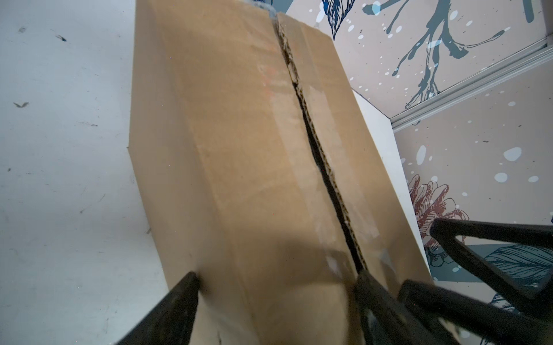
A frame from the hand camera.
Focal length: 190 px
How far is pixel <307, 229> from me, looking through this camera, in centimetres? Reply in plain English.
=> Its depth is about 8.3 centimetres.
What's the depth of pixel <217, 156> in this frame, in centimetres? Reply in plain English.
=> 7.2 centimetres or so.
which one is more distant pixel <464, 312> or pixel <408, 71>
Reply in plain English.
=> I'd go with pixel <408, 71>.
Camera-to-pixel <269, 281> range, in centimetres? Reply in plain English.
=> Pixel <269, 281> sits about 6.7 centimetres away.
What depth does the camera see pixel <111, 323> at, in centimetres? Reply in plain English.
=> Roughly 15.0 centimetres from the viewpoint.
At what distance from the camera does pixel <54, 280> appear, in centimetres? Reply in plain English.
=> Estimated at 14.0 centimetres.
